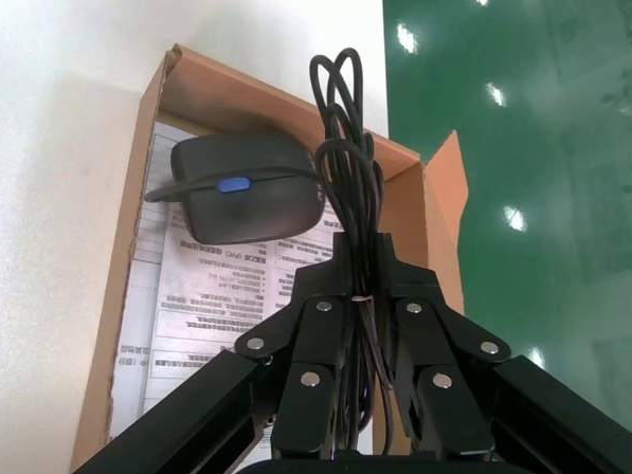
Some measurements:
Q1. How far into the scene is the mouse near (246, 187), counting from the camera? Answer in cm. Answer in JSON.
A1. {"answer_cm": 23.8}

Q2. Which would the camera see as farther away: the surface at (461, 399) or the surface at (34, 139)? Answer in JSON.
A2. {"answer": "surface at (34, 139)"}

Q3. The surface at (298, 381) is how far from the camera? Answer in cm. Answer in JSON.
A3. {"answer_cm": 8.9}

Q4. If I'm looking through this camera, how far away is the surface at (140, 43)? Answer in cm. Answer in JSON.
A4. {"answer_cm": 26.6}

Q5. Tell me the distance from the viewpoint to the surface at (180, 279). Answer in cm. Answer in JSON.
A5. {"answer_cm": 24.3}

